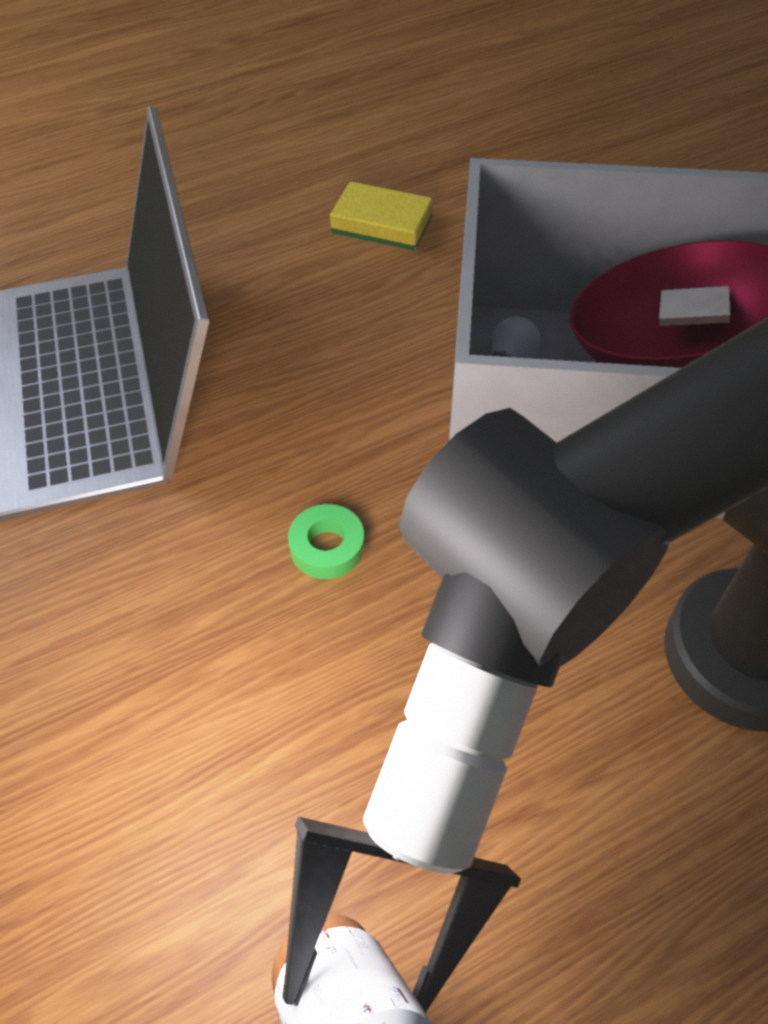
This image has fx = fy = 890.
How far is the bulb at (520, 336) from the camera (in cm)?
85.2
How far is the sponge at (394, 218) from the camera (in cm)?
100.4
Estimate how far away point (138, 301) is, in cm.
90.1
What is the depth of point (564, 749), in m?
0.67
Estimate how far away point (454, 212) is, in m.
1.04
